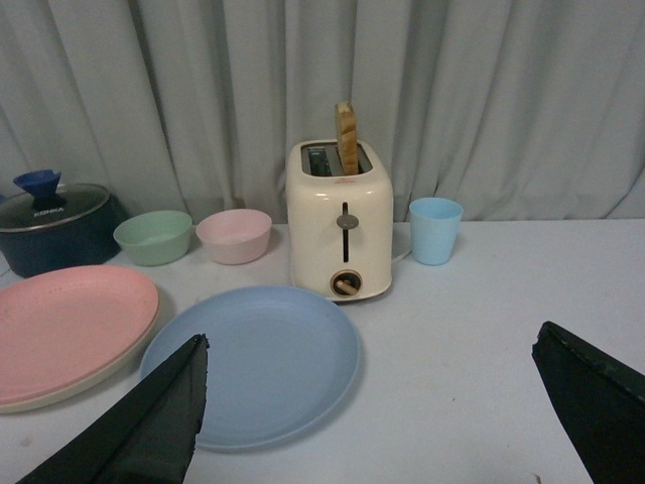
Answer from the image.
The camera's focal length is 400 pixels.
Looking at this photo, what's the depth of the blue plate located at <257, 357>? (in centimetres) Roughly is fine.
around 44 cm

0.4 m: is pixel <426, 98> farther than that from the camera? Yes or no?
yes

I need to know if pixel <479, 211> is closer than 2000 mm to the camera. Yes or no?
yes

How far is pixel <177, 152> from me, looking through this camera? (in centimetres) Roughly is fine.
around 65 cm

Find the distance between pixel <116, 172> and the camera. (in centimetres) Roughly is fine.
around 66 cm

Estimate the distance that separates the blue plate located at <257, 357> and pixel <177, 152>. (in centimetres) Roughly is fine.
around 38 cm

